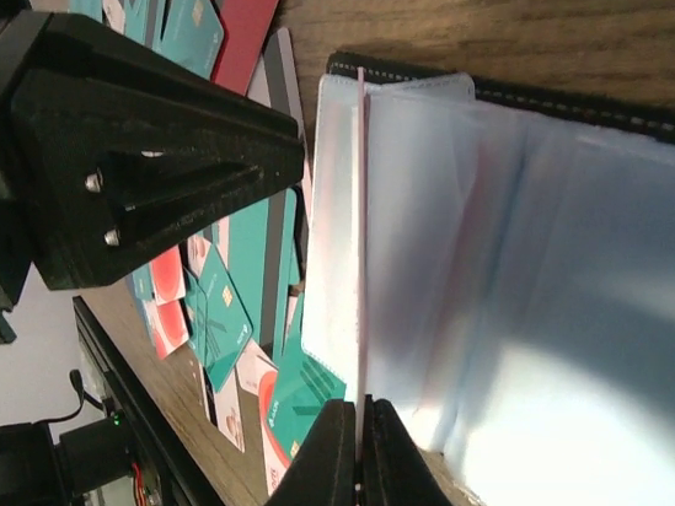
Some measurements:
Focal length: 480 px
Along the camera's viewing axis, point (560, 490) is 10.2 centimetres out.
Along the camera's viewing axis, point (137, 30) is 28.5 centimetres out.
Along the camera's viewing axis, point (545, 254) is 9.5 centimetres out.
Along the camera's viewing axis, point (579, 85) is 9.5 centimetres out.
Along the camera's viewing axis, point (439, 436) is 12.9 centimetres out.
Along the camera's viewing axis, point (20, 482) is 41.2 centimetres out.
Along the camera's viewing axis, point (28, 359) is 71.4 centimetres out.
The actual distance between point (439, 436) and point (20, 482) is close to 43.6 centimetres.
